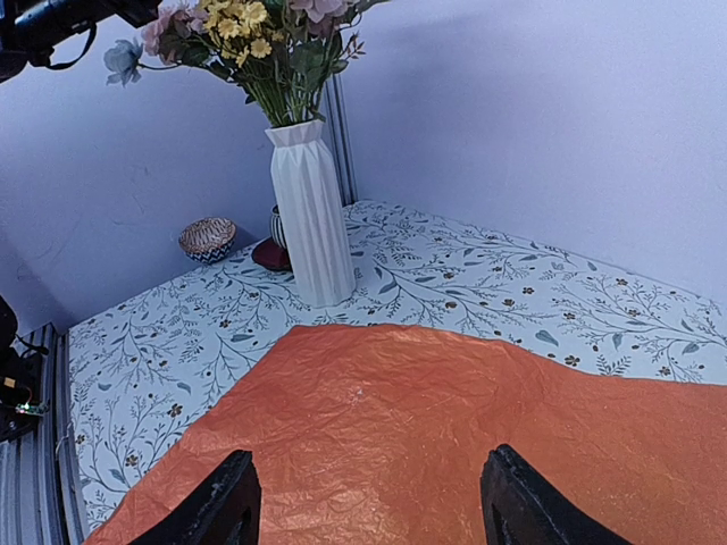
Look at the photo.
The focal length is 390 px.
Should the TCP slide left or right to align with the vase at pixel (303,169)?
It's left for the vase at pixel (303,169).
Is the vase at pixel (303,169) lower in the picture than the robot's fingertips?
No.
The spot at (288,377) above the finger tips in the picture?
Yes.
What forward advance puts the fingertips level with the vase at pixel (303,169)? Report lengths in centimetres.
Something like 38.5 centimetres.
